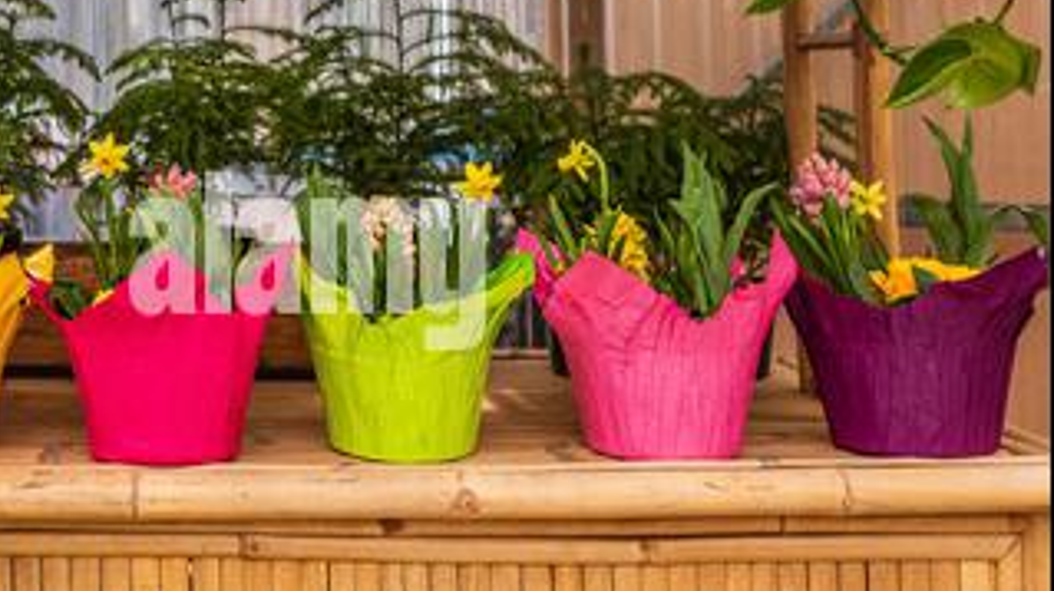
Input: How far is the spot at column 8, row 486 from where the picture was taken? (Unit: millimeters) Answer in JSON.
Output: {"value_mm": 1648}
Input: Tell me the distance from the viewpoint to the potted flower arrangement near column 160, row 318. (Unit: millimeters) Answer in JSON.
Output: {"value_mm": 1664}
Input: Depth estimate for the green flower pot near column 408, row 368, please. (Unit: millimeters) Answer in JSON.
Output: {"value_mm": 1689}
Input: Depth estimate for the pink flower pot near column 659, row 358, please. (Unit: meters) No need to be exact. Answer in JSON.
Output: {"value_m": 1.68}
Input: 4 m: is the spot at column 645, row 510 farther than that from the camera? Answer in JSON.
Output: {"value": false}
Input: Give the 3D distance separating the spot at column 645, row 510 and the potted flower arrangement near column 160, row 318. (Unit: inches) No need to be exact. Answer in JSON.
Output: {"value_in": 16}
